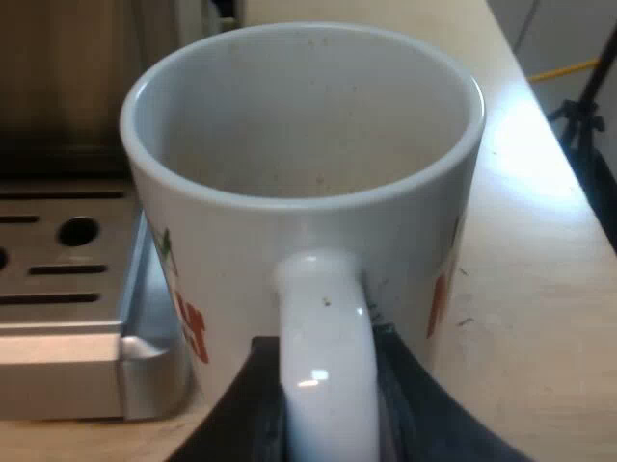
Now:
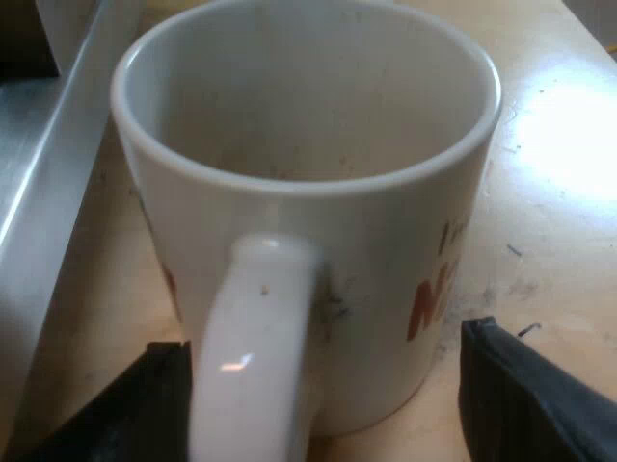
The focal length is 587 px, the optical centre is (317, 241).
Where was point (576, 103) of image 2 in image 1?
[513, 162]
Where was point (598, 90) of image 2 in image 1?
[530, 151]
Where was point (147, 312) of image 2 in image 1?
hidden
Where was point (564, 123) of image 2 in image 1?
[504, 178]
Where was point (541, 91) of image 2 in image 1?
[491, 152]
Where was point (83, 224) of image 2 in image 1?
hidden
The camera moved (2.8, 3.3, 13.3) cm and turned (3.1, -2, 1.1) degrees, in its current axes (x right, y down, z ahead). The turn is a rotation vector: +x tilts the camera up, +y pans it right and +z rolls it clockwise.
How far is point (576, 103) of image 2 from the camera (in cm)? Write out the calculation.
Same point in image 1: (513, 162)
Lens distortion: small
With the camera's turn undone = (513, 162) rotated by (-3.1, 2, -1.1) degrees = (534, 189)
Disparity in y = 189 - 103 = 86 px
Pixels from centre = 189 - 241 = -52 px
Depth = (focal length * move down - pixels from centre * move ahead) / disparity = (587 * 3.3 - (-52) * 13.3) / 86 = (1937.1 - (-691.6)) / 86 = 2628.7 / 86 = 30.6 cm
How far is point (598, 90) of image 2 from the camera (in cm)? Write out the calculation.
Same point in image 1: (530, 151)
Lens distortion: small
With the camera's turn undone = (530, 151) rotated by (-3.1, 2, -1.1) degrees = (550, 178)
Disparity in y = 178 - 90 = 88 px
Pixels from centre = 178 - 241 = -63 px
Depth = (focal length * move down - pixels from centre * move ahead) / disparity = (587 * 3.3 - (-63) * 13.3) / 88 = (1937.1 - (-837.9)) / 88 = 2775 / 88 = 31.5 cm
